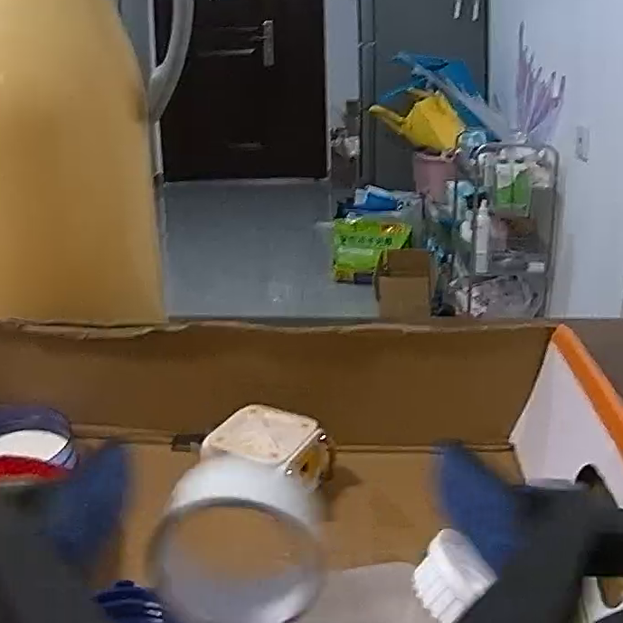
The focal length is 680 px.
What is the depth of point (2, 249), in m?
0.366
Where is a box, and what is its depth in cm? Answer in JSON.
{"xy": [250, 372], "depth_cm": 32.7}
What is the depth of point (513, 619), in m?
0.061
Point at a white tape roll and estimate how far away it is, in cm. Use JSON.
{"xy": [240, 553], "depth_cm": 25.7}
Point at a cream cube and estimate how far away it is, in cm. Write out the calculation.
Pixel: (268, 440)
Edge pixels: (217, 427), (332, 460)
Size in the image = sqrt((332 - 217)**2 + (460 - 427)**2) = 120 px
Actual size ~ 5.4 cm
Depth = focal length * actual size / size in the image = 680 * 5.4 / 120 = 30.6 cm
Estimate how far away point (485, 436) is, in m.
0.324
